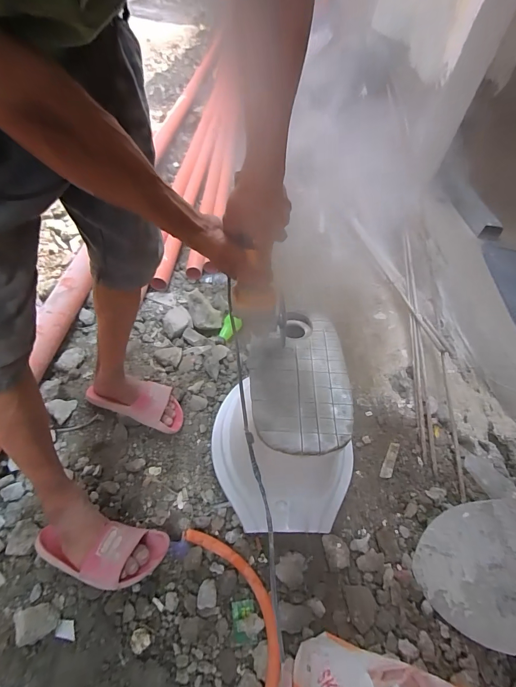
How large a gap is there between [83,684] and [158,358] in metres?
0.67

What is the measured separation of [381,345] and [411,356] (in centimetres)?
10.1

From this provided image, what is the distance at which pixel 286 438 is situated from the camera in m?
0.53

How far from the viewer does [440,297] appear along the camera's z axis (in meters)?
1.17

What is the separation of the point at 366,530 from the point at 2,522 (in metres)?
0.73

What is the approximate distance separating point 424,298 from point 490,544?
828 mm

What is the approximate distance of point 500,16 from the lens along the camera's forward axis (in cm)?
110.5

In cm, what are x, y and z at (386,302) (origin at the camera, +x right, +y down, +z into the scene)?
(45.1, -14.3, 122.2)

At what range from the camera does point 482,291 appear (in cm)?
112.8

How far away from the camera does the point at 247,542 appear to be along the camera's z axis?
721 millimetres

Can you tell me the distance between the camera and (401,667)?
16.62 inches

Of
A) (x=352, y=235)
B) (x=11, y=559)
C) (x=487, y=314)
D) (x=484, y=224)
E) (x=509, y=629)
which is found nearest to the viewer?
(x=509, y=629)

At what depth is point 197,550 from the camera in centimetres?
67.6

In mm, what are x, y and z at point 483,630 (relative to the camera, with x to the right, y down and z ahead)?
(387, 492, 594)

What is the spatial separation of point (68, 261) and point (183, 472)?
69.0cm

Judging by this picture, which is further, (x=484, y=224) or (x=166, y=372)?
(x=484, y=224)

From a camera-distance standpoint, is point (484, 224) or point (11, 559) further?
point (484, 224)

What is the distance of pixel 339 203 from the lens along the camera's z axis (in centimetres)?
167.5

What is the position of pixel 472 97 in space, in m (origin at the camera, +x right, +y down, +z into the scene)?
(0.770, -0.883, 1.245)

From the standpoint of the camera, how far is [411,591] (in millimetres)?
671

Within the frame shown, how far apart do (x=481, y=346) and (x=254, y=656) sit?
952 millimetres

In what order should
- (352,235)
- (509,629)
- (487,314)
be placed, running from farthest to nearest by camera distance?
(352,235) > (487,314) > (509,629)

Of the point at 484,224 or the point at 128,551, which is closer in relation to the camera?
the point at 128,551
